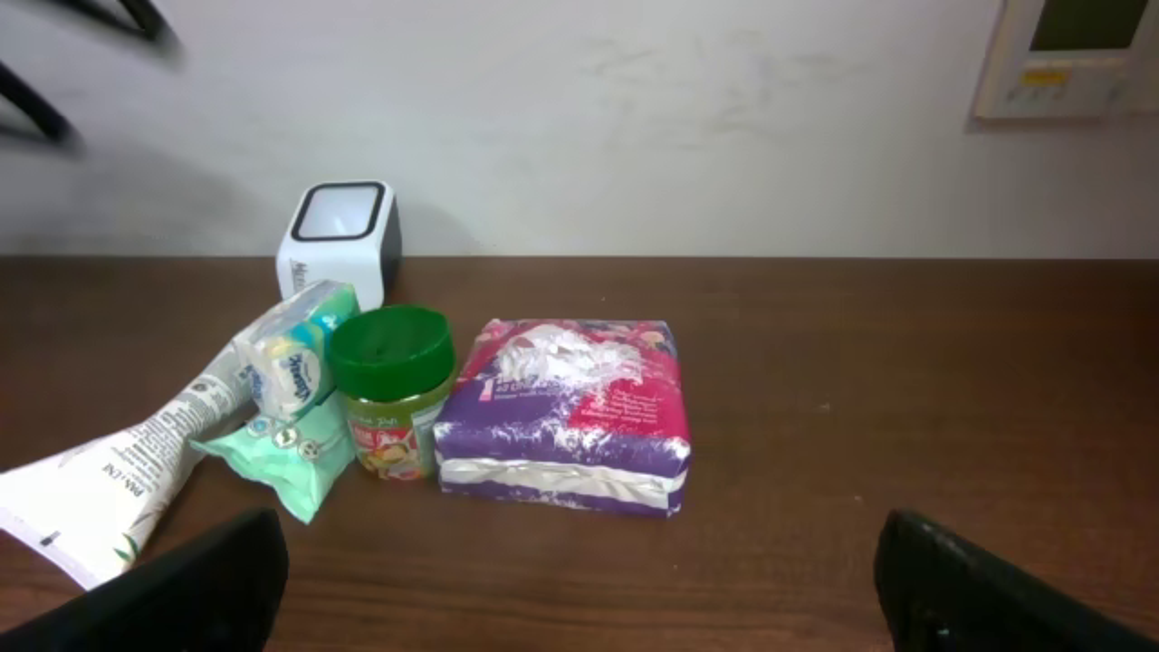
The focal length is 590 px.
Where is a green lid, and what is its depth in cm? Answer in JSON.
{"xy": [392, 350], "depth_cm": 31.0}
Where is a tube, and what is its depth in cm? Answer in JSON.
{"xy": [86, 498], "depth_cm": 27.7}
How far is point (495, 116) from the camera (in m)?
0.569
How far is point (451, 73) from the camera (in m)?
0.551
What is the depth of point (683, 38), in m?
0.526
